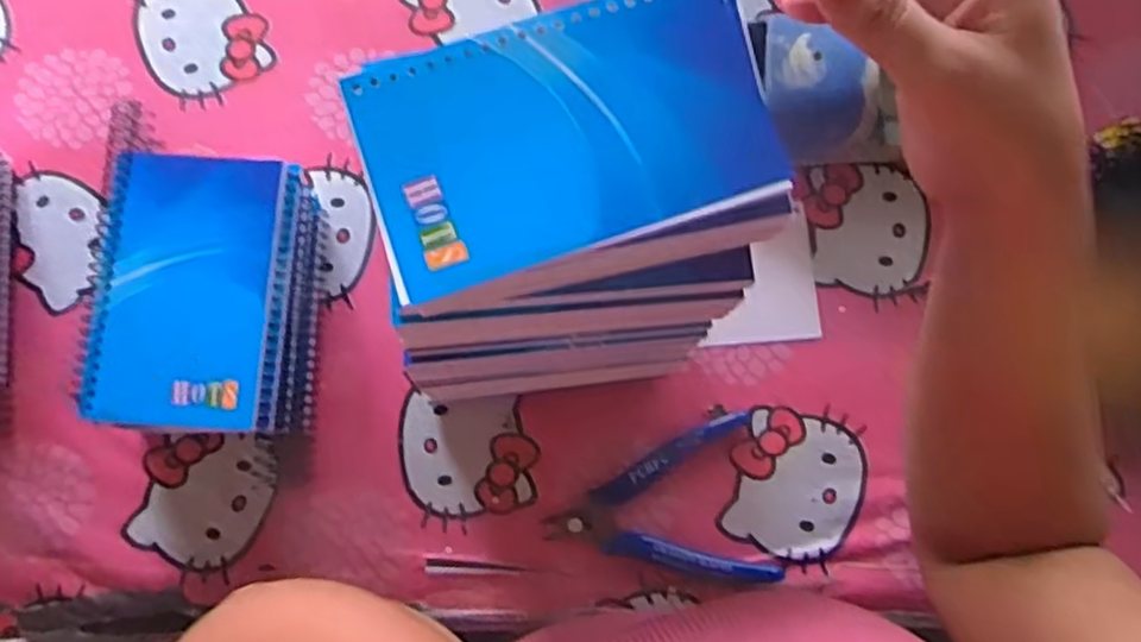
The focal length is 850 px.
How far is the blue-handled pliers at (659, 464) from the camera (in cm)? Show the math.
Edge pixels: (544, 521), (784, 577)
Physical span parallel to the image plane ~ 13.1 cm
Span in the image = sqrt((784 - 544)**2 + (577 - 521)**2) = 246 px
Depth = focal length * physical span / span in the image = 850 * 13.1 / 246 = 45.3 cm
